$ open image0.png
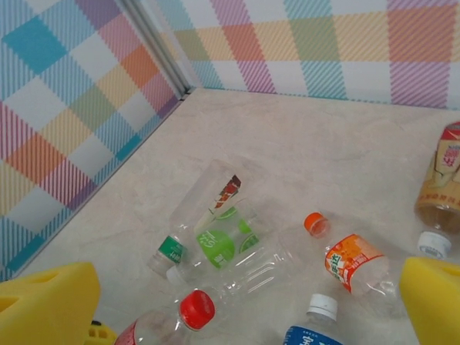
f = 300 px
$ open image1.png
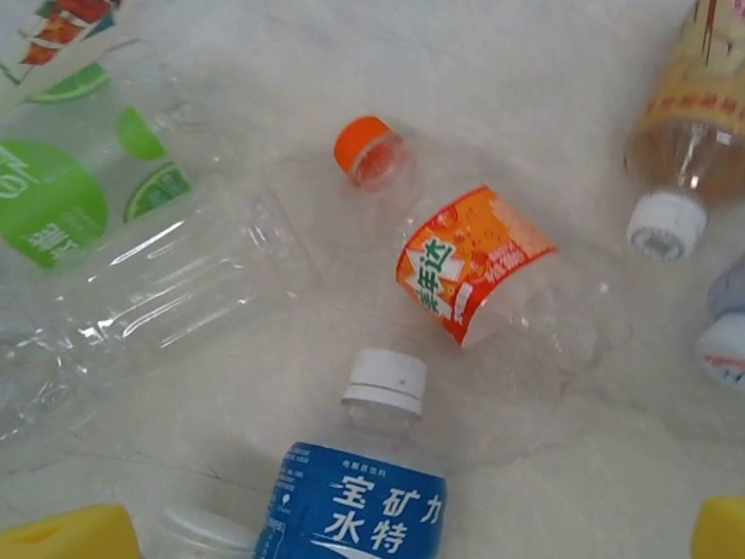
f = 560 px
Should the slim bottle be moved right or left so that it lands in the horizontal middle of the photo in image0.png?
Left
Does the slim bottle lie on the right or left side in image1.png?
Right
